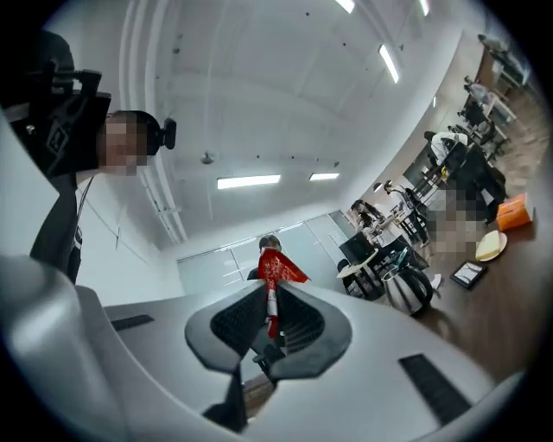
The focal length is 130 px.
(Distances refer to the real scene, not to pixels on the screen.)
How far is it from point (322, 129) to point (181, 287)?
485.1cm

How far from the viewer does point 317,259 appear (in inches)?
119.80

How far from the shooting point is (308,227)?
3.641m

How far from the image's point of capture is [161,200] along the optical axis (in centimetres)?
147.3

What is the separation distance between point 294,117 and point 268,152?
1.004 metres

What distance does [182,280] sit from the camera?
1.933 m

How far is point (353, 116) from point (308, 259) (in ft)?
14.163

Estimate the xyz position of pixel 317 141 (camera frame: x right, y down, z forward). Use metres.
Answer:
(1.245, -2.207, 3.332)

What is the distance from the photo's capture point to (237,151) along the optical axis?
257.0 centimetres

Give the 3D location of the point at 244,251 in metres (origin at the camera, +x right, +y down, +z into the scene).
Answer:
(-0.640, 0.721, 2.692)

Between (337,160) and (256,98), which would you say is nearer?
(256,98)

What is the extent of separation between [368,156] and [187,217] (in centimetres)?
565.1

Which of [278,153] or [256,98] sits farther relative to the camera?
[278,153]

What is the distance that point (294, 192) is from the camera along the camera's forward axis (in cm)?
441.8

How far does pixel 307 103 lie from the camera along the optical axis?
2.297m

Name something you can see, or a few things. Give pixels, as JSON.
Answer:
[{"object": "kettle", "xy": [409, 290]}, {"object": "red tea bag", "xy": [276, 269]}]

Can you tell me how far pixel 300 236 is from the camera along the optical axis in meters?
3.363

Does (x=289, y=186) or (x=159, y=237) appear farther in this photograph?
(x=289, y=186)
